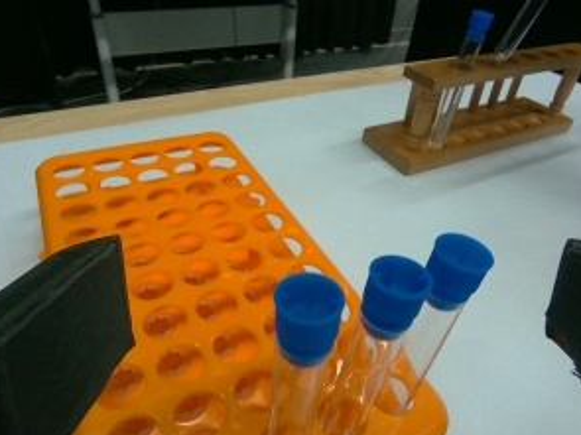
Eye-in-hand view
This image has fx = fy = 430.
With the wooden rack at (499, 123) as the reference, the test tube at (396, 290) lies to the left in the picture.
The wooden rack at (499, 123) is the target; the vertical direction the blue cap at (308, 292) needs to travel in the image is up.
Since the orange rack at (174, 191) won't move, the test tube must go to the left in the image to meet it.
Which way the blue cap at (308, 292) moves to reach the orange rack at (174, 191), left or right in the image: left.
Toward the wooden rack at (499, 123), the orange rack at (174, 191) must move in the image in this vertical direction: up.
